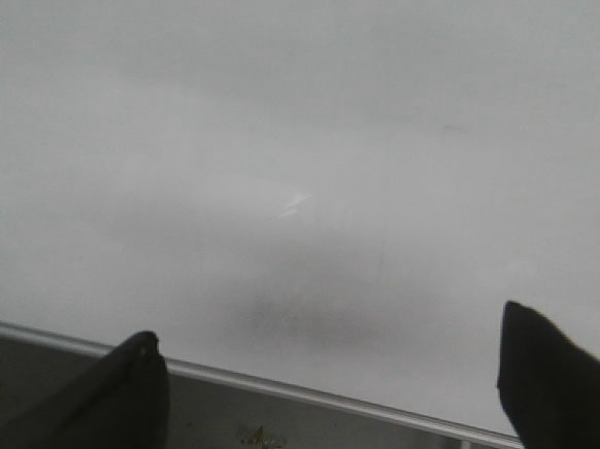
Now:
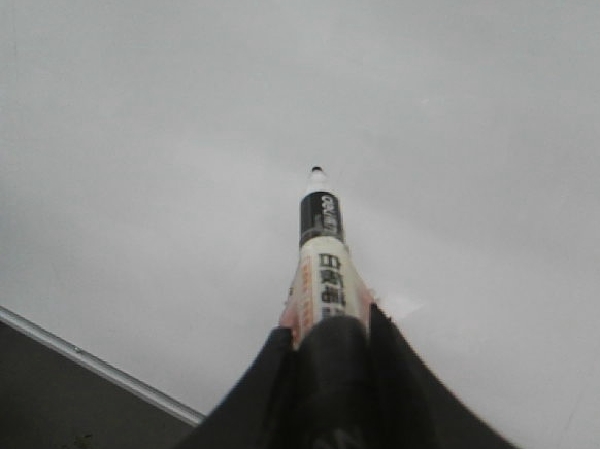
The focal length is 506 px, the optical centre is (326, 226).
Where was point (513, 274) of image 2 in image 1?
[300, 140]
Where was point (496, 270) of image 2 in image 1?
[285, 139]
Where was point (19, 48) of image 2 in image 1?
out of view
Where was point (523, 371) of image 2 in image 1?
[332, 227]
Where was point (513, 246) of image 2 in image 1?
[293, 113]
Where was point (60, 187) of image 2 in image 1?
out of view
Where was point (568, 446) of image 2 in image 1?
[383, 282]
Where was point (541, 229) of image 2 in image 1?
[311, 91]
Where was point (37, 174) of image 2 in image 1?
out of view
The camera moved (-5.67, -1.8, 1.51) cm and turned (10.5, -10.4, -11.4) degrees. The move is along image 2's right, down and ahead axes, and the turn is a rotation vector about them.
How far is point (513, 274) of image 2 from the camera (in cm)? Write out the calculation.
Same point in image 1: (300, 140)
Lens distortion: small
Corrected for the turn = (300, 140) rotated by (-10.5, 10.4, 11.4) degrees = (400, 239)
Parallax in x = 400 - 513 = -113 px
Pixels from centre = 400 - 326 = 74 px
Depth = (focal length * move right - pixels from centre * move ahead) / parallax = (506 * (-5.67) - 74 * 1.51) / (-113) = (-2869.02 - 111.74) / (-113) = -2980.76 / (-113) = 26.4 cm
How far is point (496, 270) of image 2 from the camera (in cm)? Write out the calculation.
Same point in image 1: (285, 139)
Lens distortion: small
Corrected for the turn = (285, 139) rotated by (-10.5, 10.4, 11.4) degrees = (385, 235)
Parallax in x = 385 - 496 = -111 px
Pixels from centre = 385 - 326 = 59 px
Depth = (focal length * move right - pixels from centre * move ahead) / parallax = (506 * (-5.67) - 59 * 1.51) / (-111) = (-2869.02 - 89.09) / (-111) = -2958.11 / (-111) = 26.6 cm
